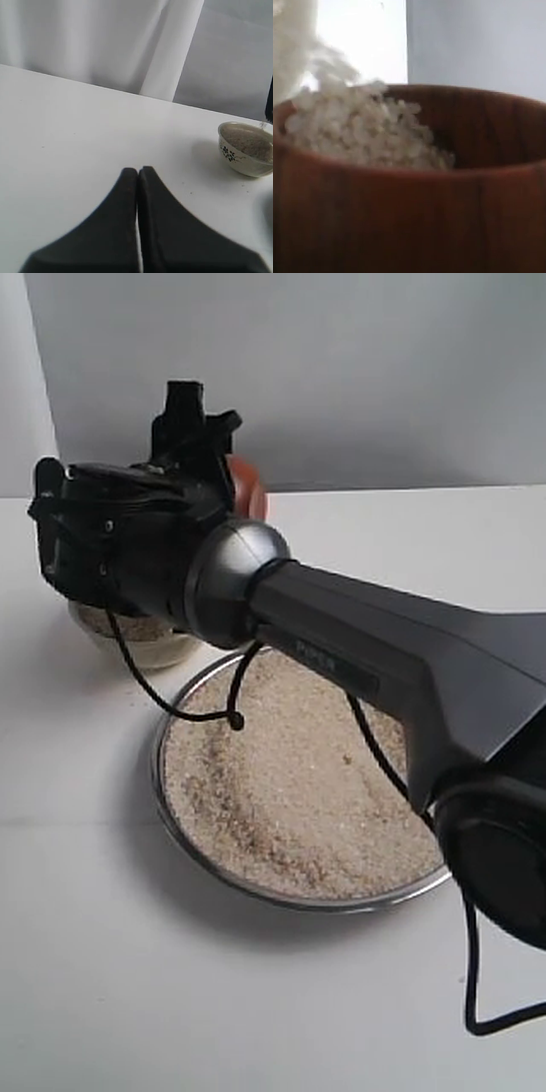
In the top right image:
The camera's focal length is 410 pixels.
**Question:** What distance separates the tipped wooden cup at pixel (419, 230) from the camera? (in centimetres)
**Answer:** About 6.5 cm from the camera.

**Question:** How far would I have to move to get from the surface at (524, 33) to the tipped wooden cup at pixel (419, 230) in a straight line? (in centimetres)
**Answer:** I'd say 31.1 cm.

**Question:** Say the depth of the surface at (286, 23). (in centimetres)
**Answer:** Approximately 15.6 cm.

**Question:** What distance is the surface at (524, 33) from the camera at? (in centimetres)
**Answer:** Maybe 34.2 cm.

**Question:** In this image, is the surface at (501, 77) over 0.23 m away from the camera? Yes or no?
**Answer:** yes

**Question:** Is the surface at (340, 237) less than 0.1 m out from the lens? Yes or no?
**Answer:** yes

